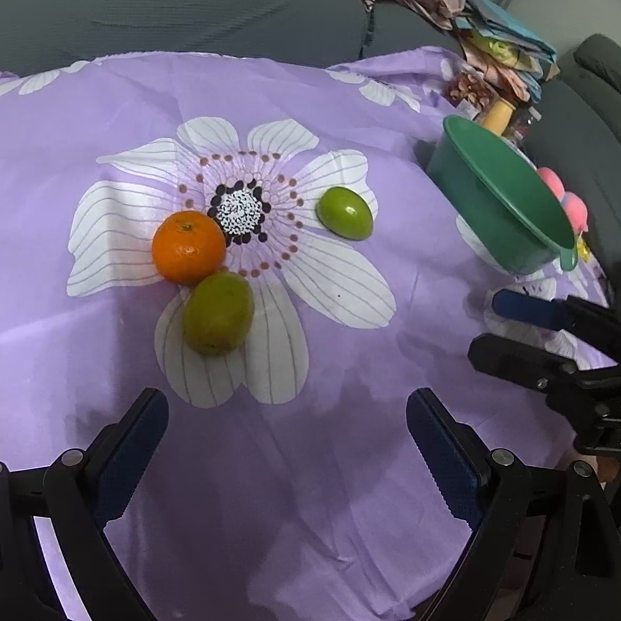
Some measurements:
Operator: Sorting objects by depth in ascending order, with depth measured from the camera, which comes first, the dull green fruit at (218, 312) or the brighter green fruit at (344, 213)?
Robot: the dull green fruit
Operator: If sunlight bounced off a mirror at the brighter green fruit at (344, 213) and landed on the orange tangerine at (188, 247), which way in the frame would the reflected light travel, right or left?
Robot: left
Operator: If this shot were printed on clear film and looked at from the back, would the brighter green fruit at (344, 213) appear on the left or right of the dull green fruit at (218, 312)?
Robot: left
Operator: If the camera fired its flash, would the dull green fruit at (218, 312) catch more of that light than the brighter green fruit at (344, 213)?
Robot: yes
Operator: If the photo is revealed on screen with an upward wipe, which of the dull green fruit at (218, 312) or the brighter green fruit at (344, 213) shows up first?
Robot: the dull green fruit
